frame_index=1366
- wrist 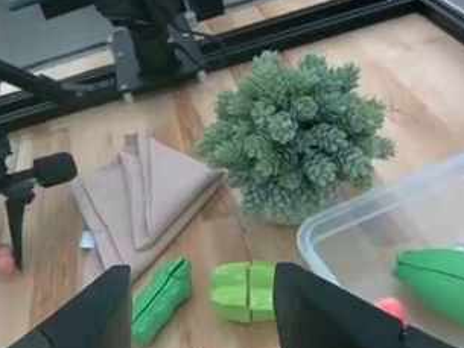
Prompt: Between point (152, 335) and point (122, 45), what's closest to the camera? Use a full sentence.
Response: Of the two, point (152, 335) and point (122, 45), the one nearest the camera is point (152, 335).

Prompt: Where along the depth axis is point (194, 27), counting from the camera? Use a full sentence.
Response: The range from the camera to point (194, 27) is 82.5cm.

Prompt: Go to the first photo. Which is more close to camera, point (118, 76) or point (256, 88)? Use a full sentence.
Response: Between point (256, 88) and point (118, 76), the nearer to the camera turns out to be point (256, 88).

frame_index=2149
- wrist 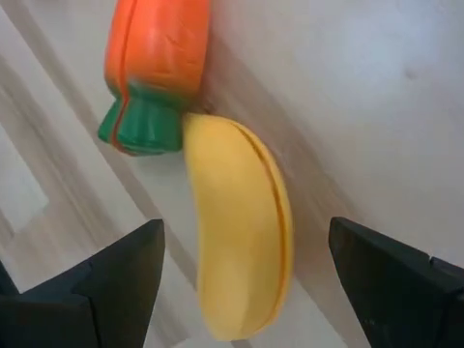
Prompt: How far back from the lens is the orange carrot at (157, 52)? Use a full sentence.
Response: The orange carrot at (157, 52) is at a depth of 10.9cm.

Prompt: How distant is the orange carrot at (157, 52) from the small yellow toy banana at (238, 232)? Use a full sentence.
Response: Taking depth into account, the small yellow toy banana at (238, 232) and the orange carrot at (157, 52) are 6.9cm apart.

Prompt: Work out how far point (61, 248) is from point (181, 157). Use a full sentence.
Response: As the crow flies, point (61, 248) to point (181, 157) is 8.8cm.

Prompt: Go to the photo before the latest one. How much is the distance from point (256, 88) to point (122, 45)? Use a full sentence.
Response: Going straight from point (256, 88) to point (122, 45) covers 44.0cm.

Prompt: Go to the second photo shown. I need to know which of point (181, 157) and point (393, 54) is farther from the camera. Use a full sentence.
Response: Of the pair point (181, 157) and point (393, 54), the one farther out is point (181, 157).

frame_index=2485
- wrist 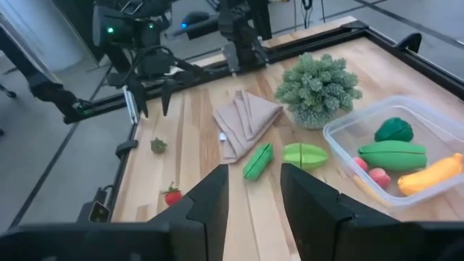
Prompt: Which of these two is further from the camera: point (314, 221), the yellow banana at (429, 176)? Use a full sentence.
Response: Between point (314, 221) and the yellow banana at (429, 176), the object deeper in the scene is the yellow banana at (429, 176).

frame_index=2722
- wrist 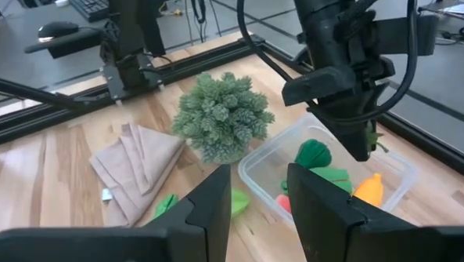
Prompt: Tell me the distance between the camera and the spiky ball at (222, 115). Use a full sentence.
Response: In camera coordinates, the spiky ball at (222, 115) has a depth of 33.7cm.

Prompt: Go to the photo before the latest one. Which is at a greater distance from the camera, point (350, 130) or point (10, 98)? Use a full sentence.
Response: Of point (350, 130) and point (10, 98), the one sitting further away is point (10, 98).

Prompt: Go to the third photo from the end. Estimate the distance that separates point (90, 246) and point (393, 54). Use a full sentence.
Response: Between point (90, 246) and point (393, 54), the distance is 16.6cm.

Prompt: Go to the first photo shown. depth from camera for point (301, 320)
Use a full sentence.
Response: Point (301, 320) has a depth from the camera of 9.1cm.

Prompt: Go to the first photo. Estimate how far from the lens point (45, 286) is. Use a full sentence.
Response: Relative to the camera, point (45, 286) sits at a depth of 45.5cm.

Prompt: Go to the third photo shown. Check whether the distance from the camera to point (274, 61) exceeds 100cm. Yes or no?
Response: No

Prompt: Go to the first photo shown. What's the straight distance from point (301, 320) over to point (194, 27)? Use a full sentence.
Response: Point (301, 320) and point (194, 27) sit about 78.5cm from each other.

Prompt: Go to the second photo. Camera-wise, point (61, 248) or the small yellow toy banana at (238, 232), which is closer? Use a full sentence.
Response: Between point (61, 248) and the small yellow toy banana at (238, 232), the one closer to the camera is the small yellow toy banana at (238, 232).

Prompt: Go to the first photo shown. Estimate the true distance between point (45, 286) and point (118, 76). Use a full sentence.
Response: The vector from point (45, 286) to point (118, 76) has a length of 35.3cm.

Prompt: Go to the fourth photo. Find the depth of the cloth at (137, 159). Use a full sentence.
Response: Along the camera's viewing axis, the cloth at (137, 159) is 43.8cm out.

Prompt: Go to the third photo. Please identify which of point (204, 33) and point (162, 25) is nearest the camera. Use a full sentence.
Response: Of point (204, 33) and point (162, 25), the lower depth value goes to point (162, 25).

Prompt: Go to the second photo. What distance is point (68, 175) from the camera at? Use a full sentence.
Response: Point (68, 175) has a depth from the camera of 16.4cm.

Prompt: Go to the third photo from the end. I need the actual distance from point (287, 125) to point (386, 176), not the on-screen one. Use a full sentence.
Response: In the real scene, point (287, 125) and point (386, 176) are separated by 4.4cm, point to point.

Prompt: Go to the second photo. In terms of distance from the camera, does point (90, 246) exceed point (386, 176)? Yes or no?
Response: Yes

